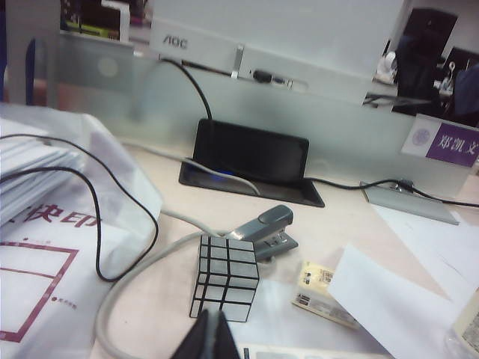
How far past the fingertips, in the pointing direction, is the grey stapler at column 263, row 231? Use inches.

About 10.4 in, forward only.

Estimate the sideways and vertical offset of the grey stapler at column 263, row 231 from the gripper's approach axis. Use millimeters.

You'd move 28 mm to the right and 174 mm down.

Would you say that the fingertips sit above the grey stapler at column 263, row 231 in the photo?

No.

